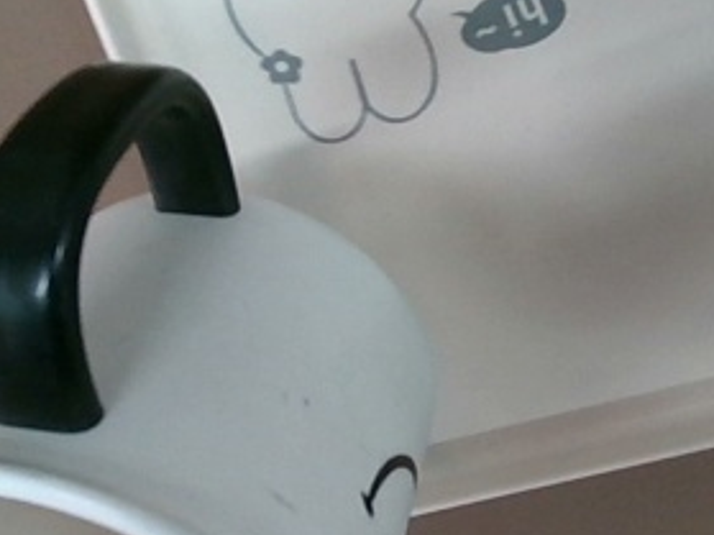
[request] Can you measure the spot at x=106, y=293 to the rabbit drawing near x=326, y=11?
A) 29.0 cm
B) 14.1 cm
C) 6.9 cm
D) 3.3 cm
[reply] B
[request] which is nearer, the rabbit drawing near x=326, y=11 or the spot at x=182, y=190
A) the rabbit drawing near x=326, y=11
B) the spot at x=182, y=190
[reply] B
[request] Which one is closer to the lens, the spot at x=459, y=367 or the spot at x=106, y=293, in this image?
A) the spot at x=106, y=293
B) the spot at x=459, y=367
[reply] A
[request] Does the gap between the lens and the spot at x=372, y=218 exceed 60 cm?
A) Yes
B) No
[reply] B
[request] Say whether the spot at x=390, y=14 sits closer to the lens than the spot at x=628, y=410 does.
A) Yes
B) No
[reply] A
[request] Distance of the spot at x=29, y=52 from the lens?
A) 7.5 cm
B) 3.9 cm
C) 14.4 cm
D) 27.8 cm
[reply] D
